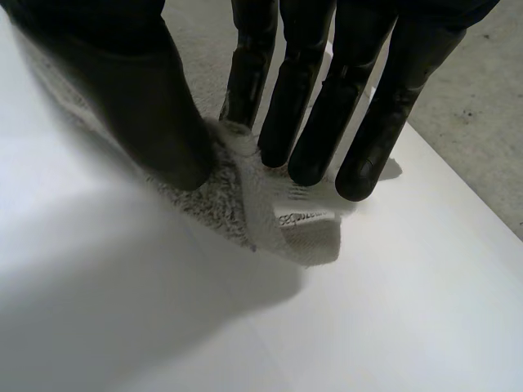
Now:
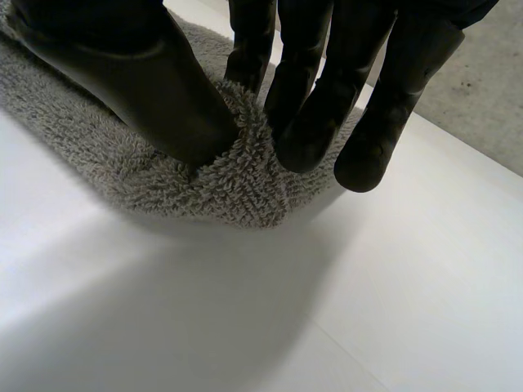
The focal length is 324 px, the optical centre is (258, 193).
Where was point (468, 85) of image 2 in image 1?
[469, 114]
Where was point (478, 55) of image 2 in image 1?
[486, 88]
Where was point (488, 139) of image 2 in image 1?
[474, 170]
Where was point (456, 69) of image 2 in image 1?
[462, 96]
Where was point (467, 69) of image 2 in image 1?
[472, 99]
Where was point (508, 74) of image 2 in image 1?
[508, 113]
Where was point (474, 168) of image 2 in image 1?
[449, 194]
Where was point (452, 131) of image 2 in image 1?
[443, 154]
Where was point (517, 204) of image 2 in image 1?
[475, 236]
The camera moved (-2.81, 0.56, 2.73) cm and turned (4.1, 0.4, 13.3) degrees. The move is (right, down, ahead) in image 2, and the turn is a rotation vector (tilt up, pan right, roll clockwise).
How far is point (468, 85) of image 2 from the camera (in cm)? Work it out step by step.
Match in image 1: (469, 114)
Lens distortion: small
With the camera's turn undone = (469, 114) rotated by (-4.1, -0.4, -13.3) degrees = (441, 94)
Disparity in x = 441 - 468 = -27 px
Pixels from centre = 441 - 258 = 183 px
Depth = (focal length * move right - pixels from centre * move ahead) / disparity = (324 * (-2.81) - 183 * 2.73) / (-27) = (-910.44 - 499.59) / (-27) = -1410.03 / (-27) = 52.2 cm
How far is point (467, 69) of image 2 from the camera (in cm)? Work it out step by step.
Match in image 1: (472, 99)
Lens distortion: small
With the camera's turn undone = (472, 99) rotated by (-4.1, -0.4, -13.3) degrees = (440, 79)
Disparity in x = 440 - 467 = -27 px
Pixels from centre = 440 - 258 = 182 px
Depth = (focal length * move right - pixels from centre * move ahead) / disparity = (324 * (-2.81) - 182 * 2.73) / (-27) = (-910.44 - 496.86) / (-27) = -1407.3 / (-27) = 52.1 cm
